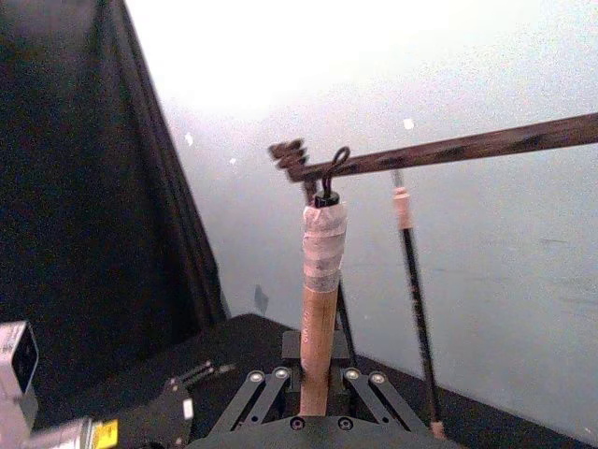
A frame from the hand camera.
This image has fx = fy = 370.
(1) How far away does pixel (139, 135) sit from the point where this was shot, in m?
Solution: 0.919 meters.
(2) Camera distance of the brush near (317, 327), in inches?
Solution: 5.0 inches.
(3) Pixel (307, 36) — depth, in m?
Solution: 0.505 meters.
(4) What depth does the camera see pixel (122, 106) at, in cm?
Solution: 89.9 centimeters.
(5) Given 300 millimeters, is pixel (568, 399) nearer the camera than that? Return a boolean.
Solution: False
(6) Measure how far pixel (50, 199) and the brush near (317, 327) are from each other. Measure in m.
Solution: 0.866 meters.
